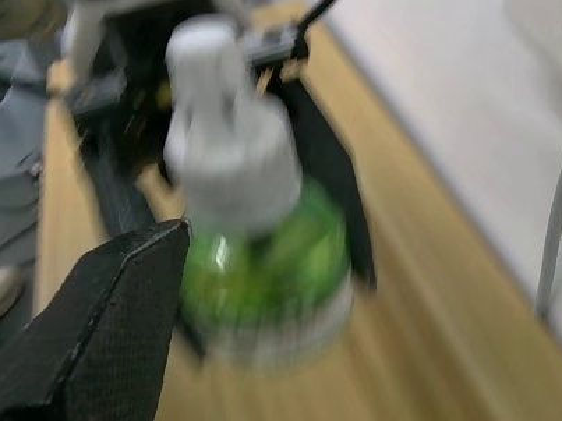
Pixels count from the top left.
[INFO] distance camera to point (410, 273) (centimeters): 33.8
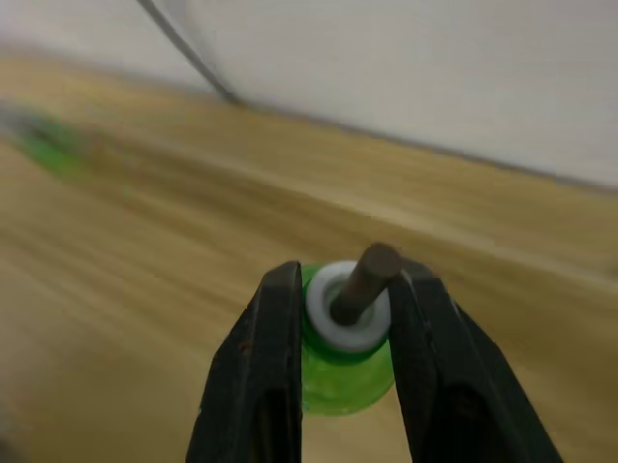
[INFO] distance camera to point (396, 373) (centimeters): 8.1
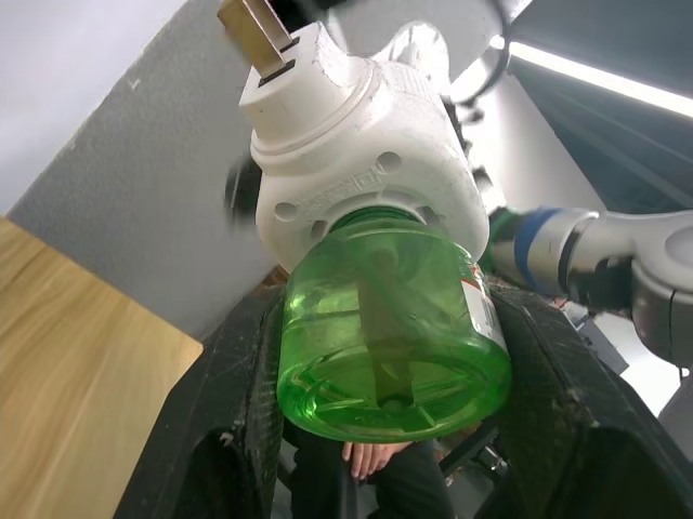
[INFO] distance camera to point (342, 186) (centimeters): 9.8
